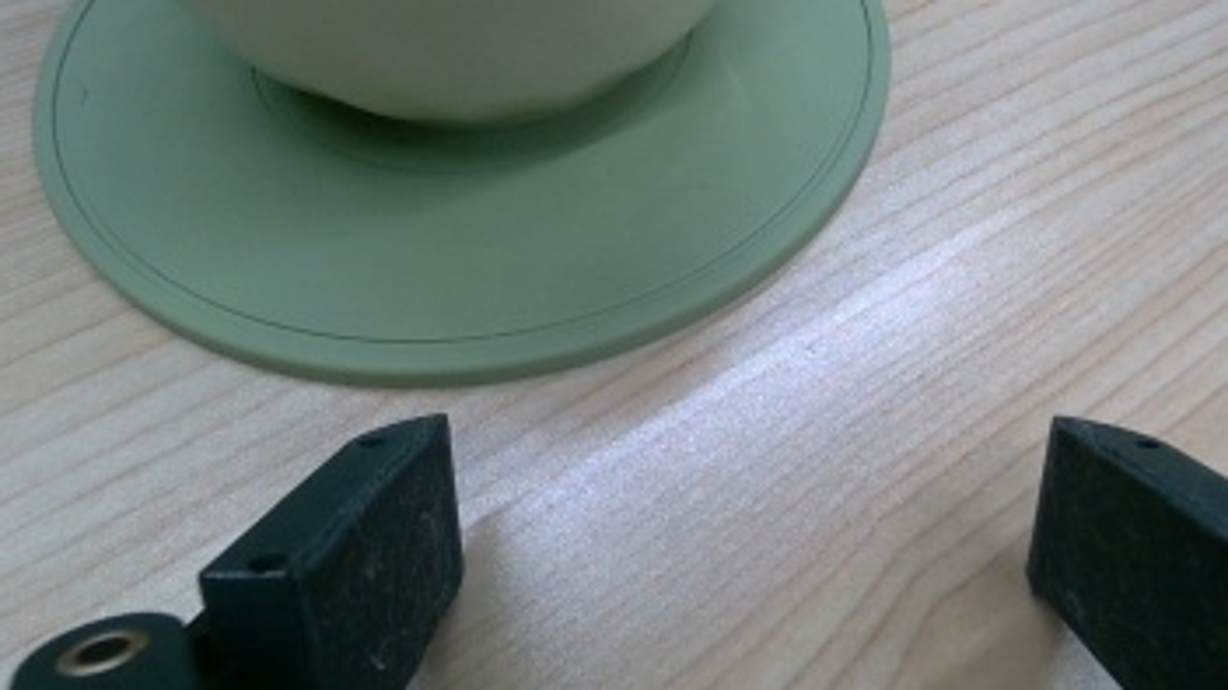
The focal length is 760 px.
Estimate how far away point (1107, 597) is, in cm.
7.8
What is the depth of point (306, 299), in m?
0.12
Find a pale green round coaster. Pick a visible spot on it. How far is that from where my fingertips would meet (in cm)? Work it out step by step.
Where the fingertips would meet: pixel (737, 471), depth ≈ 11.4 cm
Pale green round coaster: pixel (355, 246), depth ≈ 12.2 cm
Forward = object depth - fingertip depth = 12.2 - 11.4 = 0.8 cm
Right of the fingertips ≈ -6.1 cm
Down from the fingertips ≈ -3.5 cm
Straight-line distance = sqrt(forward^2 + right^2 + down^2) = sqrt(0.8^2 + (-6.1)^2 + (-3.5)^2) = 7.1 cm
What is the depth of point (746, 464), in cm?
10.9
